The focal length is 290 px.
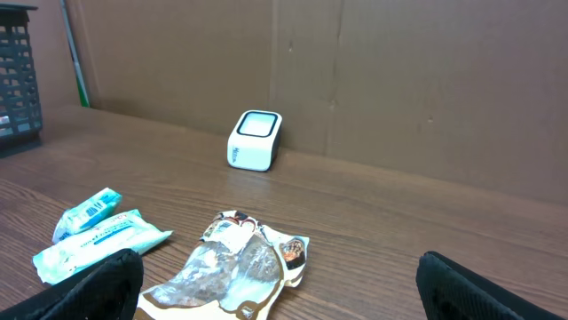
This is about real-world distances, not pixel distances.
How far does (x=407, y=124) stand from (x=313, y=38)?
9.96 inches

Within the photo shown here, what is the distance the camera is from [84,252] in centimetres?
31.7

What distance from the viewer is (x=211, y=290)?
0.280m

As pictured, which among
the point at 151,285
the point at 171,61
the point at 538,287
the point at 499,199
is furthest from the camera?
the point at 171,61

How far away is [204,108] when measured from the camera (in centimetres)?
75.8

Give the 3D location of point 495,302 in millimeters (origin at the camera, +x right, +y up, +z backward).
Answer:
(46, -31, -62)

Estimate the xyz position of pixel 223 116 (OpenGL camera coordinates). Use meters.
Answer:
(-0.150, 0.110, -0.741)

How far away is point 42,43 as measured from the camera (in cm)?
84.3

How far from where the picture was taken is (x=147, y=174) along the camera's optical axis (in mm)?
536

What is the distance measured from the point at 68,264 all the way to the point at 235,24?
0.543 m

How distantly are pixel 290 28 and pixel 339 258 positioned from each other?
45.7 cm

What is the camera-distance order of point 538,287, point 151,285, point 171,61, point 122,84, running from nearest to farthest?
point 151,285 < point 538,287 < point 171,61 < point 122,84

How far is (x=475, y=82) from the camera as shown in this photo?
0.491m

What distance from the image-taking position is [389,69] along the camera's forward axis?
0.540 metres

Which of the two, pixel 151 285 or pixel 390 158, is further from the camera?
pixel 390 158

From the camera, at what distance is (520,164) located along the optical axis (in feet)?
1.660

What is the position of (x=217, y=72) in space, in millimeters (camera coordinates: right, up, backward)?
(-155, 210, -701)

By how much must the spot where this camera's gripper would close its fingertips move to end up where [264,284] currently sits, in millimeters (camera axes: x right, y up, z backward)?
(-18, -96, -205)

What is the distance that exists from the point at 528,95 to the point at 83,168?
0.797 metres

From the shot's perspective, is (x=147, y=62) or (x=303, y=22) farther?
(x=147, y=62)

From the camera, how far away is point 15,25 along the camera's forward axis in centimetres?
52.6

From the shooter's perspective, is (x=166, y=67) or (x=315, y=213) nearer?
(x=315, y=213)

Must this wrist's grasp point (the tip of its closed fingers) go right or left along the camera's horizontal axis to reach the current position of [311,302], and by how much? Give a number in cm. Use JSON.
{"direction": "right", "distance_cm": 3.1}

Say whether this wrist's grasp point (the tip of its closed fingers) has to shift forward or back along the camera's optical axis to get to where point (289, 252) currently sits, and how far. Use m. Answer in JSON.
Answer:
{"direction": "forward", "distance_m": 0.229}

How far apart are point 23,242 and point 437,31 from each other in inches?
27.05

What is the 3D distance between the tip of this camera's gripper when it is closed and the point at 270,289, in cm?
22.1

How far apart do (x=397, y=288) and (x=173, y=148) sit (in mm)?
527
